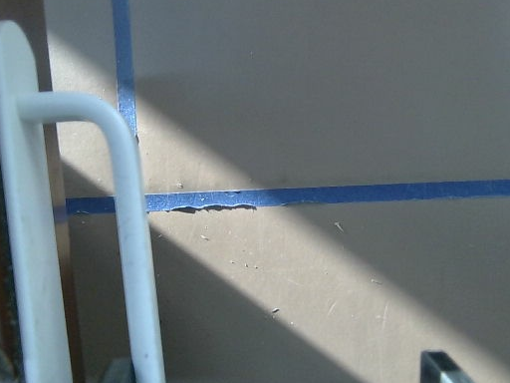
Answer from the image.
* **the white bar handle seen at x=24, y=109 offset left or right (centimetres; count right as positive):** -7.0
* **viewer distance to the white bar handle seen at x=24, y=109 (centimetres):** 12.3
